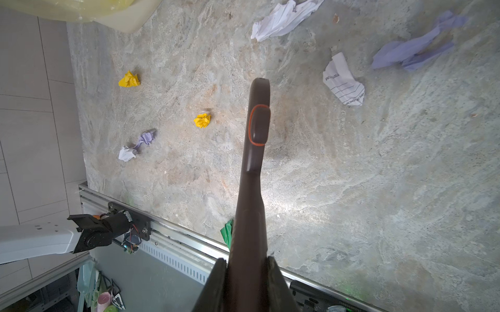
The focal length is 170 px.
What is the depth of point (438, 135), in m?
0.22
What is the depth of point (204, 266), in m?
0.45
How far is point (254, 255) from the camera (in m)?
0.08
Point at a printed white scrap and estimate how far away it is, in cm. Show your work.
Position in the image: (344, 80)
Opposite edges: (329, 62), (357, 105)
Apparent size = √((357 − 329)² + (105 − 62)²) = 51 px
True size ≈ 7.3 cm
Distance from the camera = focal length × true size / apparent size = 170 × 7.3 / 51 = 24.3 cm
